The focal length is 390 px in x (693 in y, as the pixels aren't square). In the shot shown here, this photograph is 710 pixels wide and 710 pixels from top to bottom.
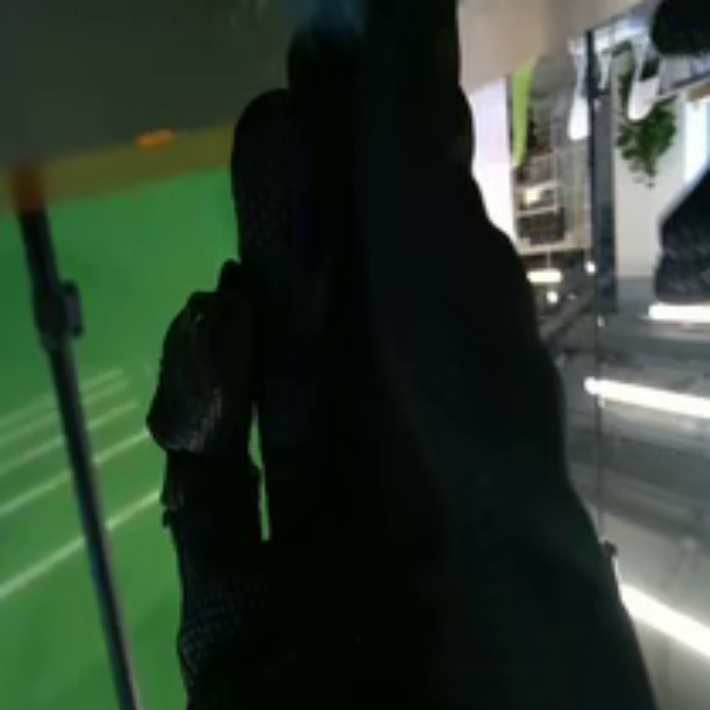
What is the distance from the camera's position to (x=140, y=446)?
1136 mm

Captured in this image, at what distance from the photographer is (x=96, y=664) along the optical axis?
3.638 ft

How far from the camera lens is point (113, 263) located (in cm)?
108.0

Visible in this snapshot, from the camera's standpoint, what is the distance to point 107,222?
106.5 centimetres

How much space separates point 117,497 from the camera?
1.100 metres

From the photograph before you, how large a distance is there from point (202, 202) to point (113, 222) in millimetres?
255

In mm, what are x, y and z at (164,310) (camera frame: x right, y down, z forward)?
(-585, -76, 1172)

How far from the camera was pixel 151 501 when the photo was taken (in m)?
1.155

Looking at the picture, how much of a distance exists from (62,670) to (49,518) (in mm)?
248

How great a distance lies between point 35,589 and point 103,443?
0.262 metres

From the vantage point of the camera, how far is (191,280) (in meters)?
1.222

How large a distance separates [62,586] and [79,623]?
0.079 meters

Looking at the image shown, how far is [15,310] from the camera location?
976mm

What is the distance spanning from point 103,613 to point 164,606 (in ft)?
2.989

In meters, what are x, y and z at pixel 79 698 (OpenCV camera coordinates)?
(-0.785, 0.551, 1.086)

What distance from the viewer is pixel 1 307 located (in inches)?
37.79

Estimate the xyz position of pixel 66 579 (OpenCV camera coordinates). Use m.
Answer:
(-0.803, 0.351, 1.057)
